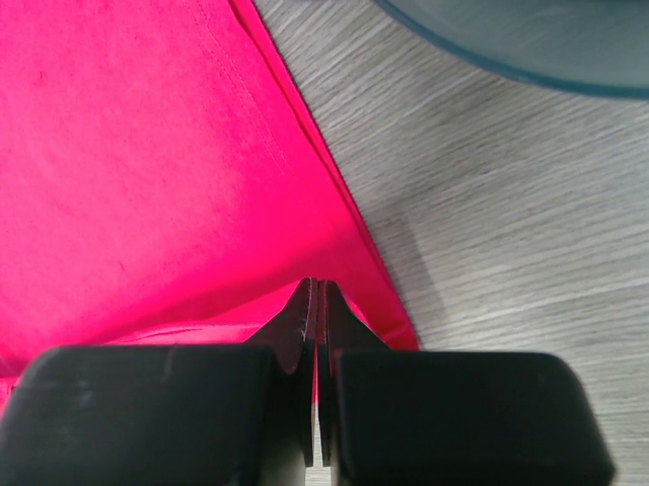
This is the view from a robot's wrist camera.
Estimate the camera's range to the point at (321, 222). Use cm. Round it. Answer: about 19 cm
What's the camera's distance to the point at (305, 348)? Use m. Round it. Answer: about 0.08 m
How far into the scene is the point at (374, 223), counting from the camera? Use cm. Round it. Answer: about 18 cm
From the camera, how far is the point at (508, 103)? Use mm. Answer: about 136 mm
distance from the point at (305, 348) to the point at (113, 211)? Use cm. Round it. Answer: about 23 cm
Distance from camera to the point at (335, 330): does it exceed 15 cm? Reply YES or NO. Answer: NO
